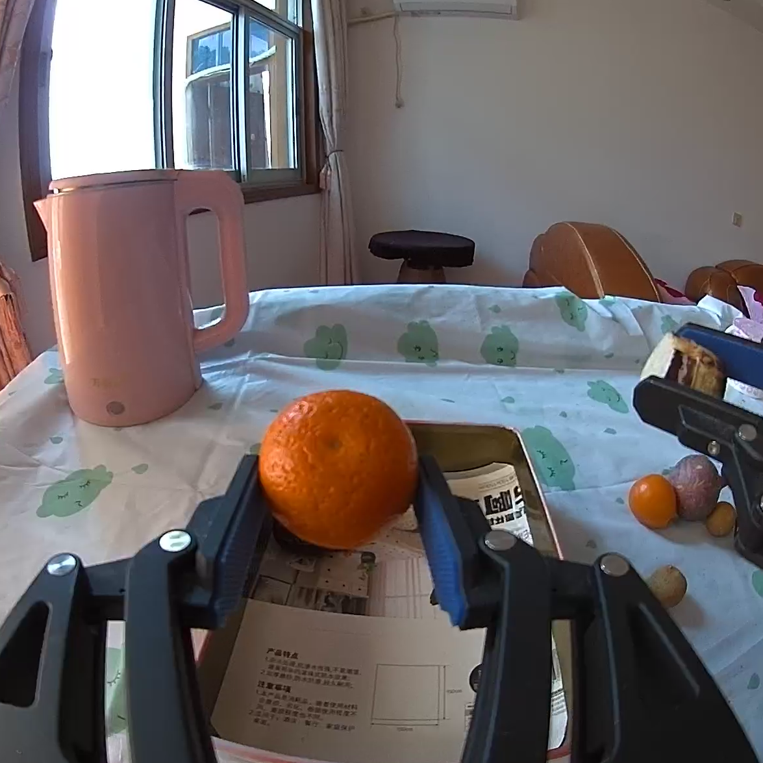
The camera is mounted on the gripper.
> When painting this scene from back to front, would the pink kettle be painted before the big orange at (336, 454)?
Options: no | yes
yes
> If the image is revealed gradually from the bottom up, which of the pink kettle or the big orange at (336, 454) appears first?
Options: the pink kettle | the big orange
the big orange
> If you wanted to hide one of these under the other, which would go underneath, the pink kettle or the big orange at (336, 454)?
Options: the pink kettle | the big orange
the big orange
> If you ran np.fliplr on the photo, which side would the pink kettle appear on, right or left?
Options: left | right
right
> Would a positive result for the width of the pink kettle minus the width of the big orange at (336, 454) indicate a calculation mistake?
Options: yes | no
no
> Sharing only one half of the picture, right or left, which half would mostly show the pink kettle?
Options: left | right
left
